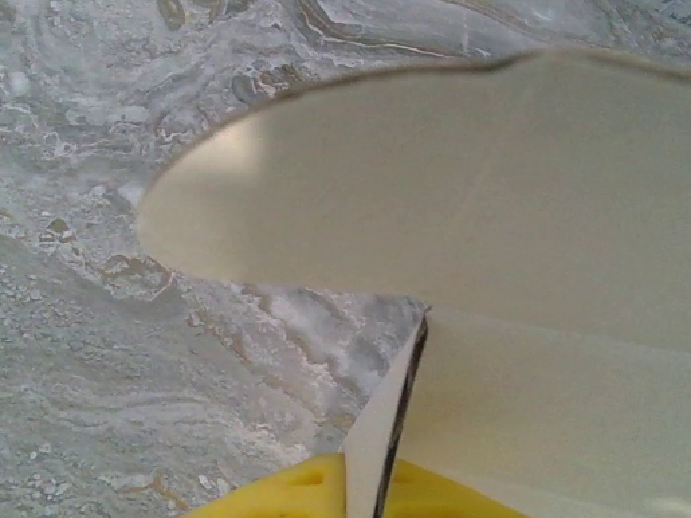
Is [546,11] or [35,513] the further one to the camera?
[546,11]

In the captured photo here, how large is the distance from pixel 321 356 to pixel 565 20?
0.289 metres

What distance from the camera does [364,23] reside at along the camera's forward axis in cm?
27.4

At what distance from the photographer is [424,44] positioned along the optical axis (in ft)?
0.931

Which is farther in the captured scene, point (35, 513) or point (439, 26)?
point (439, 26)

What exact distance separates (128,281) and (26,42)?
10.4 cm

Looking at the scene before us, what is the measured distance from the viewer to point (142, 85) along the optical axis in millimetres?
210

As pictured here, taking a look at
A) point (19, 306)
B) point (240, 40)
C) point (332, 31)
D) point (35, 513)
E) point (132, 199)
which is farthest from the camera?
point (332, 31)

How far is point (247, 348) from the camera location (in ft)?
0.590

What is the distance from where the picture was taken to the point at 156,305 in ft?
0.574

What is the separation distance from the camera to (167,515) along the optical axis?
0.490 ft

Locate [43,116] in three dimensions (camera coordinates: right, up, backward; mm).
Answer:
(-109, 51, -189)

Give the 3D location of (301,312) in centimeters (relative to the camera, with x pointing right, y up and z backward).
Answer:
(-1.6, -2.0, -19.3)

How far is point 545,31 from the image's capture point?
333mm

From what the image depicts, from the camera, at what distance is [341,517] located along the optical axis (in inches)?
2.62

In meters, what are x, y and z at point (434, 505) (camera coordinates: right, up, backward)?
(0.012, -0.033, -0.069)

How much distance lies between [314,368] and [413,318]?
4.7 cm

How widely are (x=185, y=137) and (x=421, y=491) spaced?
6.80 inches

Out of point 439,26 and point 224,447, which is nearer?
point 224,447

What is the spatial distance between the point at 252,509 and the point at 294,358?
0.115 m

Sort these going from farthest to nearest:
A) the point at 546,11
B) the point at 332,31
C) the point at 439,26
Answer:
the point at 546,11 → the point at 439,26 → the point at 332,31

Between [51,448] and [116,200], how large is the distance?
8.5cm

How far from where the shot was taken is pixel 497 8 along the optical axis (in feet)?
1.063
